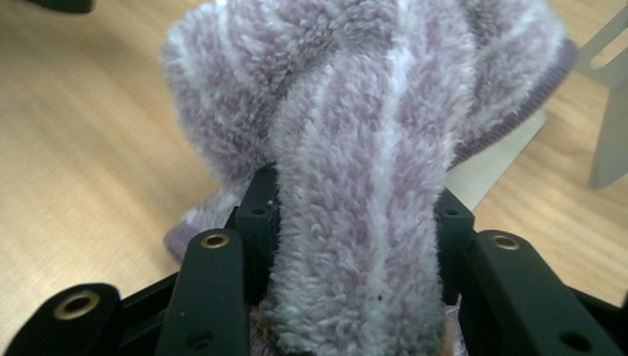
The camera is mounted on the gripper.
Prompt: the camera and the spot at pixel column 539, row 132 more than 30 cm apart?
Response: no

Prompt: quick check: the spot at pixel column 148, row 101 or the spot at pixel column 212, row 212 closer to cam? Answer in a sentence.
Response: Between the spot at pixel column 212, row 212 and the spot at pixel column 148, row 101, the nearer to the camera turns out to be the spot at pixel column 212, row 212.

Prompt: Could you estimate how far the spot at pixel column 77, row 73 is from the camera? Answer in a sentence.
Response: The range from the camera to the spot at pixel column 77, row 73 is 14.1 cm.

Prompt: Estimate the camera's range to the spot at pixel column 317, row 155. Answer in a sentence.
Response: Relative to the camera, the spot at pixel column 317, row 155 sits at a depth of 7.2 cm.

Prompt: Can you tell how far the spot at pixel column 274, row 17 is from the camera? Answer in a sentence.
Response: The spot at pixel column 274, row 17 has a depth from the camera of 7.5 cm.

